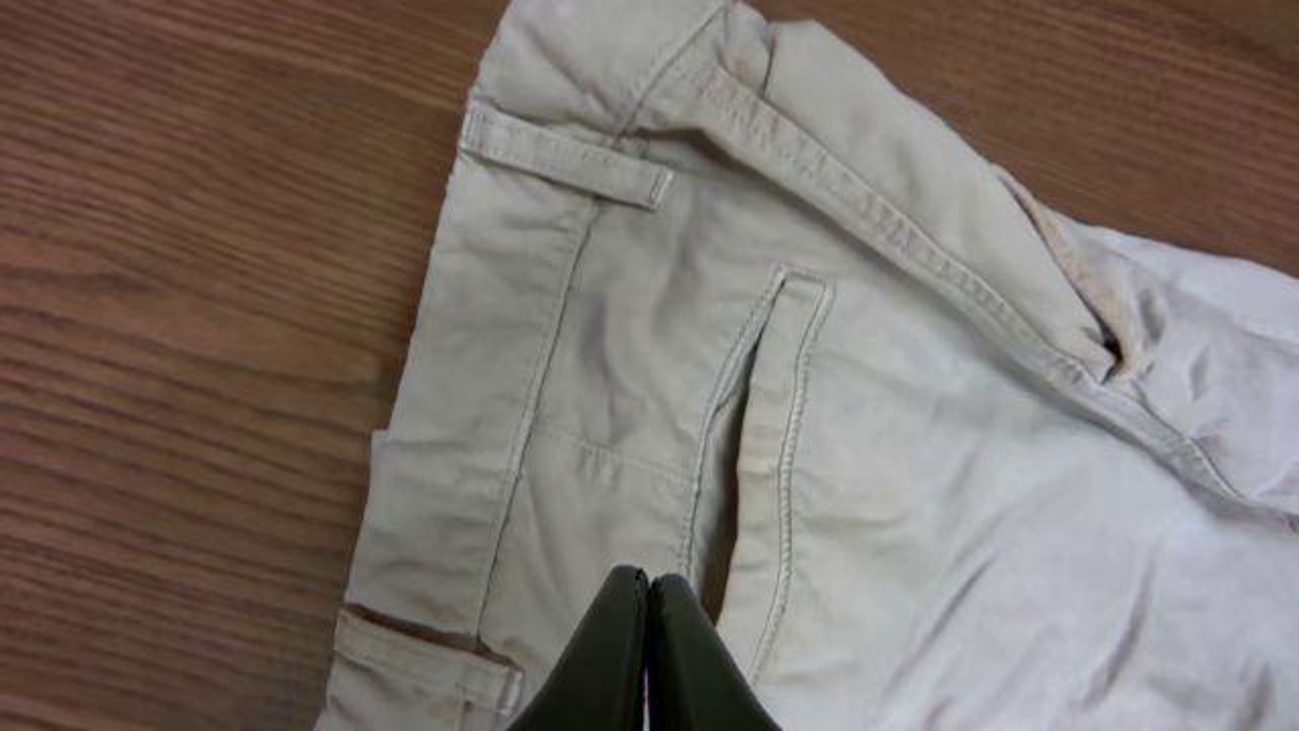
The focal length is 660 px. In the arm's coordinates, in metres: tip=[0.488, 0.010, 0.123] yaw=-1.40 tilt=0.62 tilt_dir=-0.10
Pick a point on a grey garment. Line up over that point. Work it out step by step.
Grey garment: at (855, 392)
Where the gripper would land: (588, 535)
Gap right in the image ~ 0.074 m
Gap up in the image ~ 0.040 m
Image right, in the arm's axes = (cos(yaw), sin(yaw)) = (cos(-1.40), sin(-1.40)) = (0.170, -0.985)
Image up, in the arm's axes = (-sin(yaw), cos(yaw)) = (0.985, 0.170)
Move = gap right * image right + gap up * image up = 0.074 * (0.170, -0.985) + 0.040 * (0.985, 0.170) = (0.052, -0.066) m
Target = tip + move = (0.488, 0.010) + (0.052, -0.066) = (0.540, -0.056) m
Distance to move = sqrt(0.052**2 + (-0.066)**2) = 0.084 m
Already lined up (within 0.02 m)? 0.084 >= 0.02, so no
